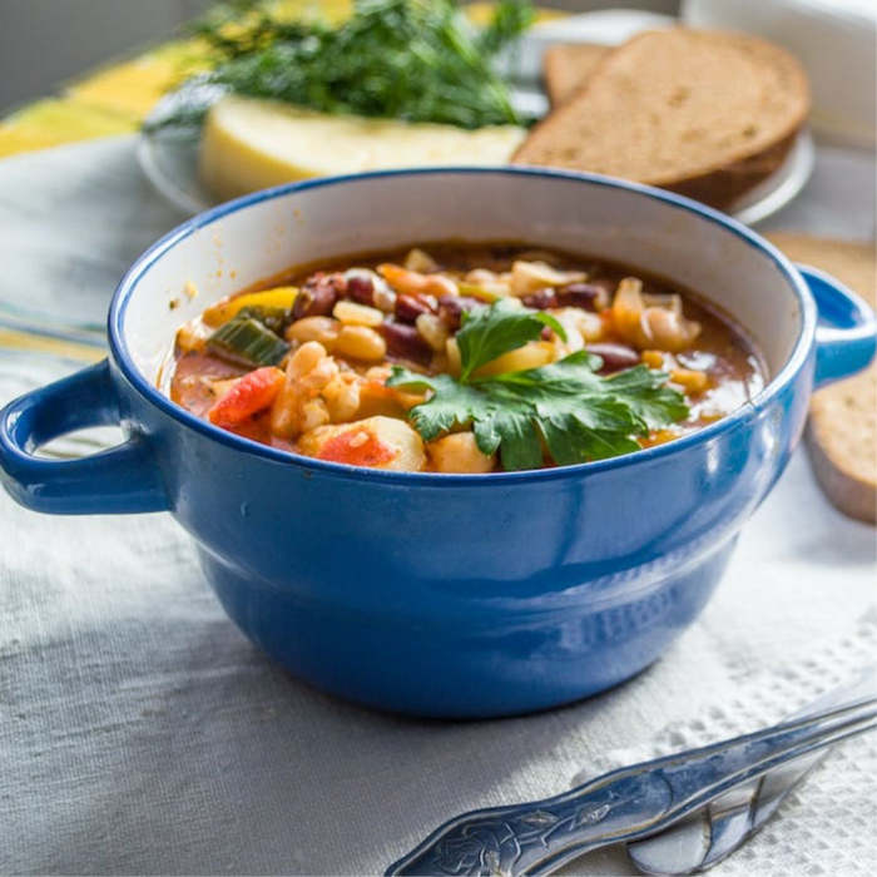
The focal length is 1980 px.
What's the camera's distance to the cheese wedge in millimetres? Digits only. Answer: 603
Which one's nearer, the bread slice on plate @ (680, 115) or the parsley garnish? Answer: parsley garnish
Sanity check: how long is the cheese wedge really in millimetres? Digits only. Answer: 98
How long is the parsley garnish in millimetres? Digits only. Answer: 63
